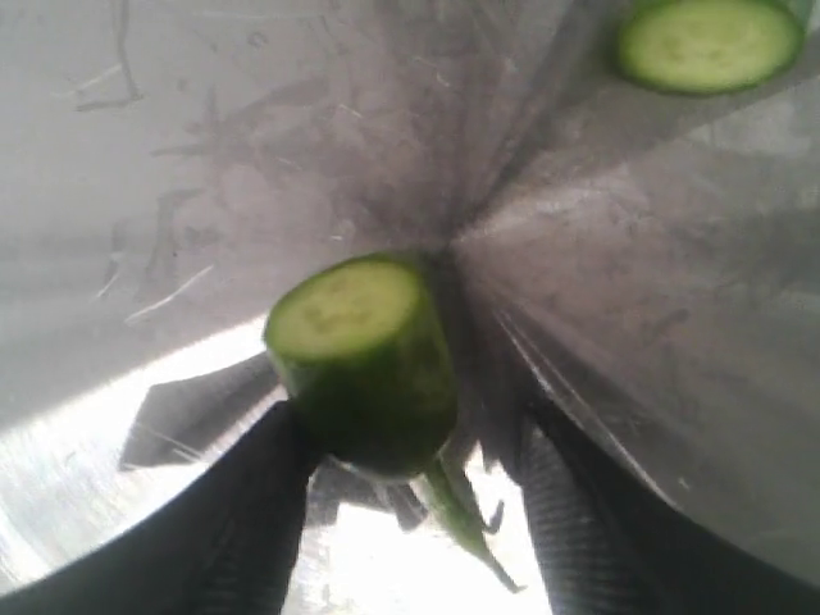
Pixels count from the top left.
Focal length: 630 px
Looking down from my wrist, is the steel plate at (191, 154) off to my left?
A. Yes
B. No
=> A
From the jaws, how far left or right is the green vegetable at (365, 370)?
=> left 0.8 centimeters
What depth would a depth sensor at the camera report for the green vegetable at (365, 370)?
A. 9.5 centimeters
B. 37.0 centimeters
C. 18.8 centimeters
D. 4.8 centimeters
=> A
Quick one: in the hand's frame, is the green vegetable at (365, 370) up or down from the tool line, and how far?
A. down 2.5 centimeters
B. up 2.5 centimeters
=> B
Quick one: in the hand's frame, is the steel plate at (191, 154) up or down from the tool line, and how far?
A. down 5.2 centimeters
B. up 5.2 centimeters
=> B
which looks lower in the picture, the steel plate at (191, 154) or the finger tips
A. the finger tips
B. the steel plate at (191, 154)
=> A
